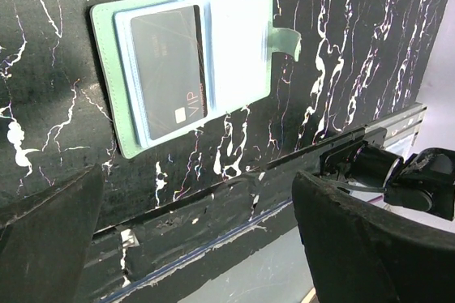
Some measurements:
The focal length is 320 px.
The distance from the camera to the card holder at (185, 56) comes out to 22.3 centimeters.
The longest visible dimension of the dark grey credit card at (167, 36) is 8.3 centimeters.
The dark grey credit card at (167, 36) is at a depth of 20.8 centimeters.
